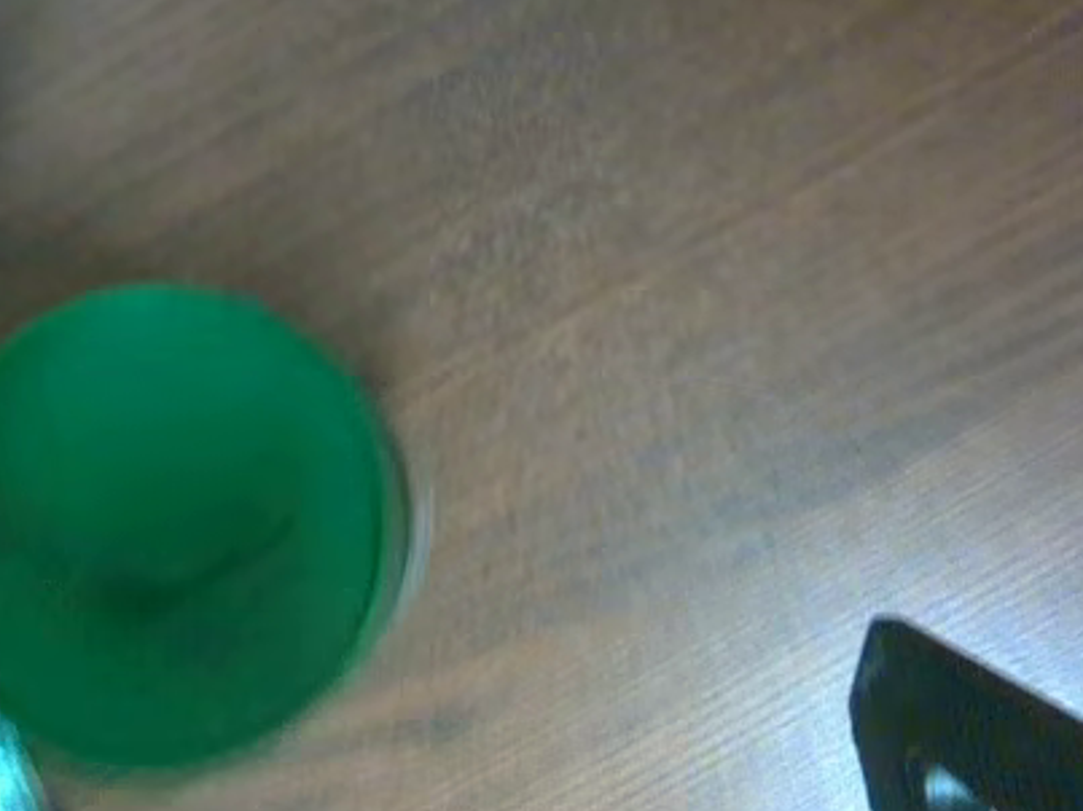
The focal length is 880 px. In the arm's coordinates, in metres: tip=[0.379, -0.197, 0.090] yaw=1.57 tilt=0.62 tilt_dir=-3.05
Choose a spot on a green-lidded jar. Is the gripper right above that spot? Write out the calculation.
Green-lidded jar: at (165, 508)
Spot straight below the gripper: (452, 583)
Error right in the picture ≈ -0.035 m
Error up in the picture ≈ 0.016 m
Picture right, in the arm's axes = (cos(yaw), sin(yaw)) = (cos(1.57), sin(1.57)) = (0.001, 1.000)
Picture up, in the arm's axes = (-sin(yaw), cos(yaw)) = (-1.000, 0.001)
Move = error right × picture right + error up × picture up = -0.035 × (0.001, 1.000) + 0.016 × (-1.000, 0.001) = (-0.016, -0.035) m
Target = tip + move = (0.379, -0.197) + (-0.016, -0.035) = (0.363, -0.232) m
Length of the move = √((-0.016)² + (-0.035)²) = 0.038 m
Lined up (within 0.02 m)? 0.038 ≥ 0.02, so no
